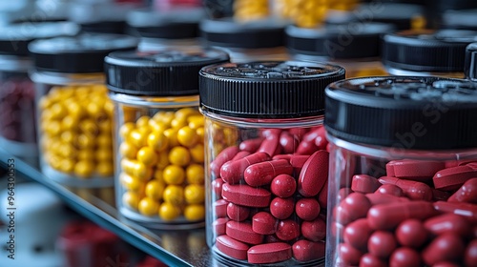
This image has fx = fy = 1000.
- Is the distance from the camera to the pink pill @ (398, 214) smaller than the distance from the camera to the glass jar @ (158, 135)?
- Yep
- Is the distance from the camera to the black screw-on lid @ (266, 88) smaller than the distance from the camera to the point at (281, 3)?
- Yep
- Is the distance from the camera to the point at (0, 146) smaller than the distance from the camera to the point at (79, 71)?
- Nope
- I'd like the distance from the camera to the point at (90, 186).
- In this image, the depth of the point at (90, 186) is roughly 476 mm.
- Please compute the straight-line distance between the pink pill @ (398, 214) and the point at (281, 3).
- A string stretched from the pink pill @ (398, 214) to the point at (281, 3) would measure 270 mm.
